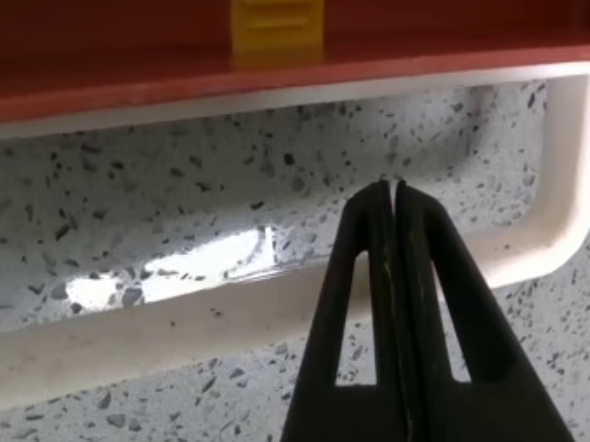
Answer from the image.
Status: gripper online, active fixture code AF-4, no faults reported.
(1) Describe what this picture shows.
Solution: A black two-fingered gripper is over a pale rounded rail and a speckled grey surface, with a red object bearing a yellow part at the top.
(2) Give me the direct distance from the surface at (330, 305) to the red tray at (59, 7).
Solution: About 80 mm.
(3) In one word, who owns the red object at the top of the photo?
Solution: Unknown
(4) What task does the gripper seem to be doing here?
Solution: Possibly reaching for the pale rail
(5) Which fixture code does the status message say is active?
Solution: AF-4
